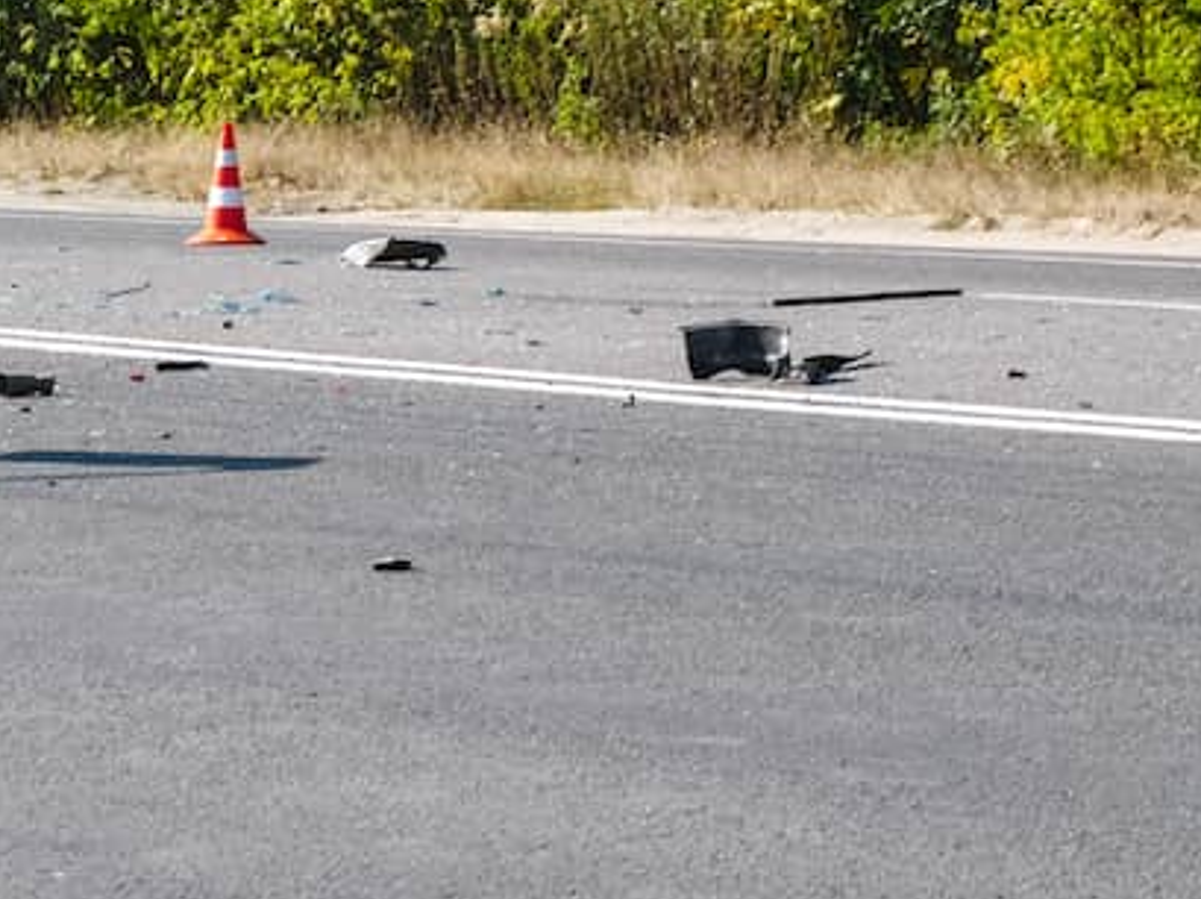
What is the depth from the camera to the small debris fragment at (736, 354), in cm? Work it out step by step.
Opposite edges: (683, 352), (790, 350)
Actual size across the view ≈ 37.7 cm
Size in pixels = √((790 − 683)² + (352 − 350)²) = 107 px
Focal length ≈ 3720 px
Depth = focal length × actual size / size in pixels = 3720 × 37.7 / 107 = 1310.7 cm
